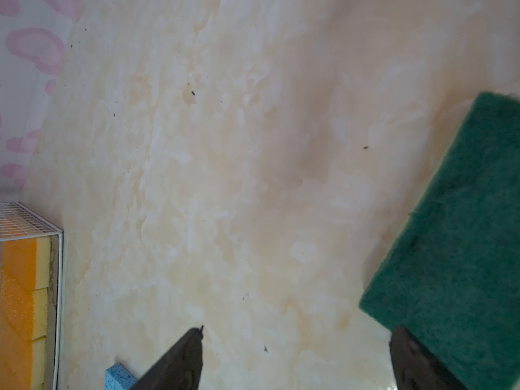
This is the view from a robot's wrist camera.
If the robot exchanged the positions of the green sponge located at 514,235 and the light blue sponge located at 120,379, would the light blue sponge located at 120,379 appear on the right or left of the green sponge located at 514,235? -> right
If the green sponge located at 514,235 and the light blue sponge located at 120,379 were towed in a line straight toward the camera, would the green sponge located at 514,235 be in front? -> yes
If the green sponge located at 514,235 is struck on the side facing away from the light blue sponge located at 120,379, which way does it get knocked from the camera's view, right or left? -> left
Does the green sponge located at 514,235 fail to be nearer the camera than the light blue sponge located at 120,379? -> no
